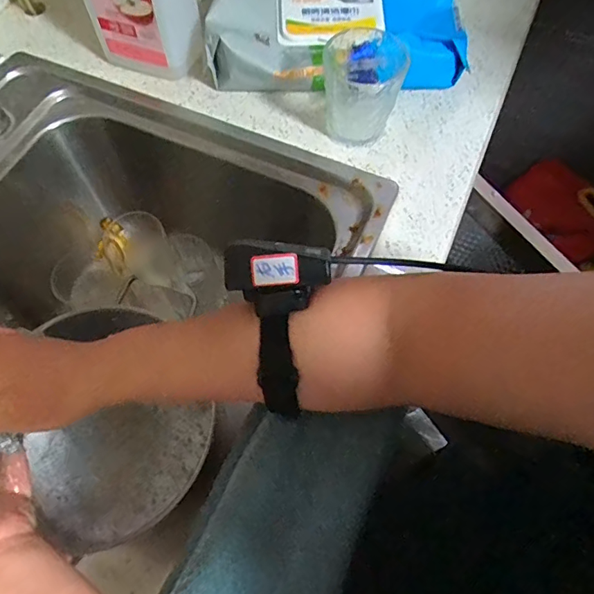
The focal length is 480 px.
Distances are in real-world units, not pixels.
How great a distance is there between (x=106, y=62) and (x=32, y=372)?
1.201 feet

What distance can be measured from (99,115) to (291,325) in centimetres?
32.6

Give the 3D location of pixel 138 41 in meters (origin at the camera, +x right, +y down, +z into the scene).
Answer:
(-0.156, -0.252, 0.471)

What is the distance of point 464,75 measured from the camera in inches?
19.62

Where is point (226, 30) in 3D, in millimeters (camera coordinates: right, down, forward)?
(-67, -251, 450)

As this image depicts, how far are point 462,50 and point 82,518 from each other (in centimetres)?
60.9

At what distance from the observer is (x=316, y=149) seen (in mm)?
471

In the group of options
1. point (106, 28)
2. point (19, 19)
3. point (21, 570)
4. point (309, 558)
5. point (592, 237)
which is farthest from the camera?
point (592, 237)

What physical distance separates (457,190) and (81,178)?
398 mm

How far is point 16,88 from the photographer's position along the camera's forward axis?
0.491 m

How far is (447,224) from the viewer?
43.4 cm

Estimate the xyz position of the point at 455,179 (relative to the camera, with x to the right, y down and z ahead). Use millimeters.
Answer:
(151, -112, 456)

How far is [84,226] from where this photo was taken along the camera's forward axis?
1.960ft

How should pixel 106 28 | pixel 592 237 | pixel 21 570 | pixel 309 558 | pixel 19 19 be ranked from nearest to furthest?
pixel 21 570 → pixel 309 558 → pixel 106 28 → pixel 19 19 → pixel 592 237

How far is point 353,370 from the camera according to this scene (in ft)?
1.016

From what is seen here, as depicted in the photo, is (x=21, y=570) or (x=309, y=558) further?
(x=309, y=558)

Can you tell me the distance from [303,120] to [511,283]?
29.9cm

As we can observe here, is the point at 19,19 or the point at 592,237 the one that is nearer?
the point at 19,19

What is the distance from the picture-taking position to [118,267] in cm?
57.6

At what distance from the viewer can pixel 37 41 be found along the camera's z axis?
0.523 metres

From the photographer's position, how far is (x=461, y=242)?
0.585m

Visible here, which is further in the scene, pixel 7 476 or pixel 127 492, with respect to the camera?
pixel 127 492

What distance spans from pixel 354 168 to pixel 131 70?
27.1 centimetres
